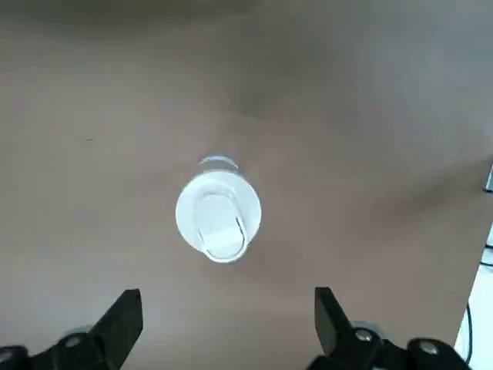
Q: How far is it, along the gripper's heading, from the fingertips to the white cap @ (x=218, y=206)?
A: 2.0 centimeters
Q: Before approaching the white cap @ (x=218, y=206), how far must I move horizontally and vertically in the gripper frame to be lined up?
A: 0.8 centimeters left; 4.1 centimeters up
